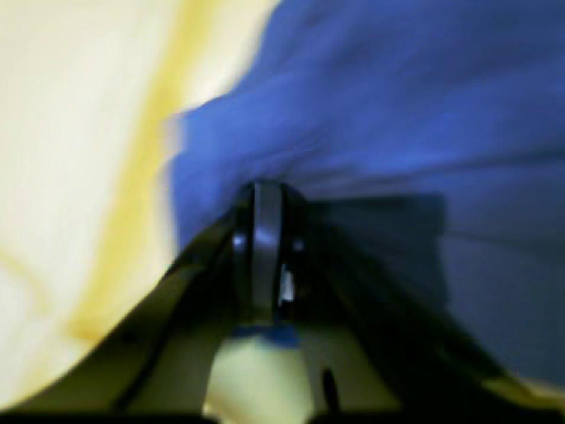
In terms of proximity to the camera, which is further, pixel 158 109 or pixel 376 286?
pixel 158 109

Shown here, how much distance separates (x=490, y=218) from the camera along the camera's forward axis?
9.9 cm

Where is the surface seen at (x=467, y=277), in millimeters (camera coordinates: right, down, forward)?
(56, 20, 100)

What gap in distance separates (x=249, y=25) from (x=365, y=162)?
0.059 metres

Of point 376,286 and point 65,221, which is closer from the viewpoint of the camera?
point 376,286

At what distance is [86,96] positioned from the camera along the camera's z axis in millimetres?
117

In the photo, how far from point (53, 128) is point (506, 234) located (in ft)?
0.532

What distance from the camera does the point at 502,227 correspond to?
9.8cm

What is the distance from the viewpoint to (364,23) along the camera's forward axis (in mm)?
103

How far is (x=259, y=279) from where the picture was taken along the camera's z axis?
9.1 cm

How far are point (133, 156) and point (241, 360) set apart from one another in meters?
0.080

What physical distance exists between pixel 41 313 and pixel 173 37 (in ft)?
0.380

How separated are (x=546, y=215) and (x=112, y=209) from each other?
13.8cm

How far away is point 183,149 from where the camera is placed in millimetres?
110

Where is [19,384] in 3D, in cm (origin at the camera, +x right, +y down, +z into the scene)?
(-10.6, 7.0, 12.0)

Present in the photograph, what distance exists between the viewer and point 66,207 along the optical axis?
117 millimetres

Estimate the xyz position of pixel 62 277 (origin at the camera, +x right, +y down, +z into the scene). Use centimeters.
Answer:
(-8.4, 2.5, 11.6)

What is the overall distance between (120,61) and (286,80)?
0.063 m

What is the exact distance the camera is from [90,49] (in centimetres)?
11.8

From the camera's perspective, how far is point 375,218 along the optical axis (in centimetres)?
10.7

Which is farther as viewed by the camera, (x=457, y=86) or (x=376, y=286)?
(x=457, y=86)
